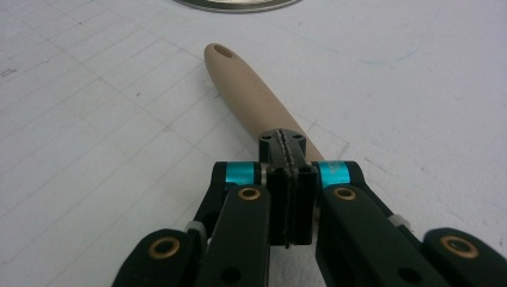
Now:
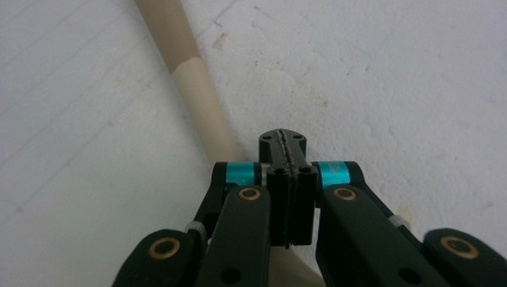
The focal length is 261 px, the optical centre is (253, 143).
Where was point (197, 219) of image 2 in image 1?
on the gripper
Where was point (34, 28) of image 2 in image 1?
[123, 194]
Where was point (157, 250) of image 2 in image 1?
on the gripper
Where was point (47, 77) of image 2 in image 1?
hidden
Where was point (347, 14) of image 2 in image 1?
[467, 163]
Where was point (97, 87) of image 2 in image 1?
hidden
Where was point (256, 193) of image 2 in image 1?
on the gripper
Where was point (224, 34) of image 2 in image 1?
hidden
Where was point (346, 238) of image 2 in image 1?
on the gripper
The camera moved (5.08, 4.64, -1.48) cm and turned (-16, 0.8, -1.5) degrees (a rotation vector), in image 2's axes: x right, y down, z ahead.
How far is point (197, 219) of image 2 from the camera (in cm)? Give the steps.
Match in image 1: it moves with the camera, so can't triangulate
Depth ≈ 6.8 cm
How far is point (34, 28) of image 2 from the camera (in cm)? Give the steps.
Match in image 1: (123, 194)
Lens distortion: small
Corrected for the turn = (123, 194) rotated by (16, -0.8, 1.5) degrees = (120, 117)
Shift in y = 117 - 28 = 89 px
Pixels from centre = 117 - 143 = -26 px
Depth = (focal length × move down - pixels from centre × move ahead) / shift = (261 × 4.64 - (-26) × (-1.48)) / 89 = (1211.04 - 38.48) / 89 = 1172.56 / 89 = 13.2 cm
